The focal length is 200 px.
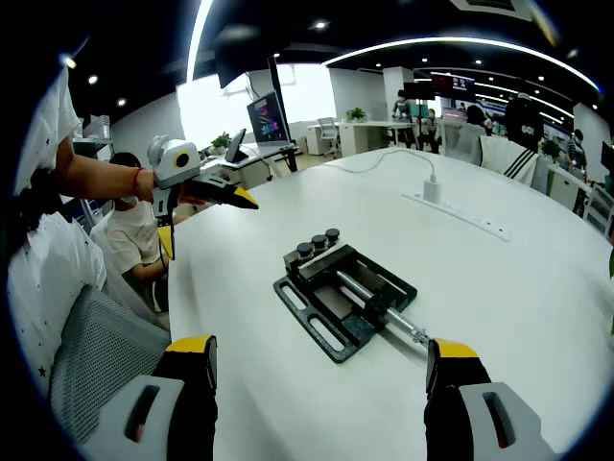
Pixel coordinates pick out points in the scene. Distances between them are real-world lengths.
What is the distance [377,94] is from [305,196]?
5784mm

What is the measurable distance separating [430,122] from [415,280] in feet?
13.027

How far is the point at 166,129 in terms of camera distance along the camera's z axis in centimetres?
281.3

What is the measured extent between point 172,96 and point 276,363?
191.01 inches

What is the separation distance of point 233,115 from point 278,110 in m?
3.814

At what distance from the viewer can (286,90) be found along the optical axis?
3.548 metres

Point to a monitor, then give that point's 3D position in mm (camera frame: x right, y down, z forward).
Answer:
(269, 117), at (-205, -553, 756)

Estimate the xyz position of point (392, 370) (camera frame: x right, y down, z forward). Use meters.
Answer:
(0.078, 0.128, 0.167)

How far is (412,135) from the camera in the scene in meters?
3.174

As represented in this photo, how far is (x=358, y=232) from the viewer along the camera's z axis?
0.374 m

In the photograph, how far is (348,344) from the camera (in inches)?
7.72

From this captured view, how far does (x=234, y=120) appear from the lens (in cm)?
347.8

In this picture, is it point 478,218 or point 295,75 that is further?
point 295,75

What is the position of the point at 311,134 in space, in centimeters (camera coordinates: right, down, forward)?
(-9.6, -235.1, 397.5)

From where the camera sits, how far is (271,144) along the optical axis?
86.0cm

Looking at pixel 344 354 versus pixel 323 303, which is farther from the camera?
pixel 323 303

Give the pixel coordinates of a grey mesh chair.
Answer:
[97, 355]

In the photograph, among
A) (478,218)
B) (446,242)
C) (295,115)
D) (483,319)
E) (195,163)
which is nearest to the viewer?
(483,319)

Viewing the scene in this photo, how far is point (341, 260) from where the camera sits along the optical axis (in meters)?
0.253
